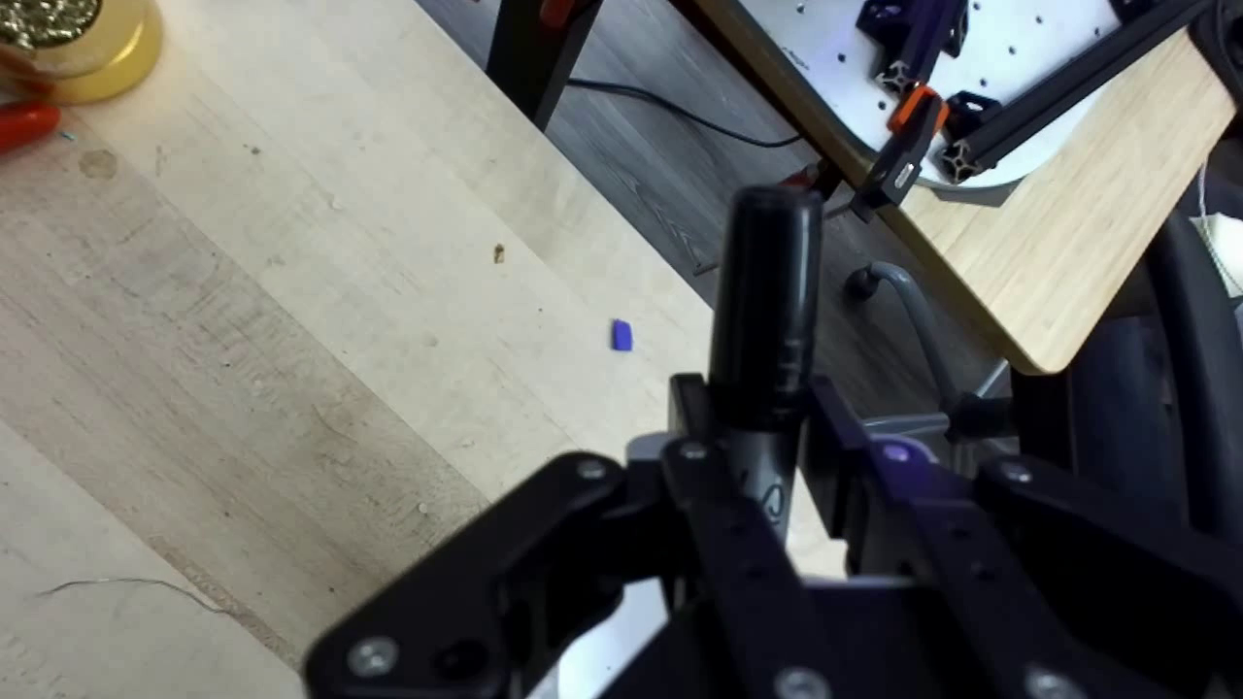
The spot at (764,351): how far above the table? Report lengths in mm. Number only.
175
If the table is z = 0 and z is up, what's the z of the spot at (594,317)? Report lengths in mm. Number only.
0
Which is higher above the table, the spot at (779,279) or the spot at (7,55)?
spot at (779,279)
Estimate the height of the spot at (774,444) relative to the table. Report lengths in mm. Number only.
168
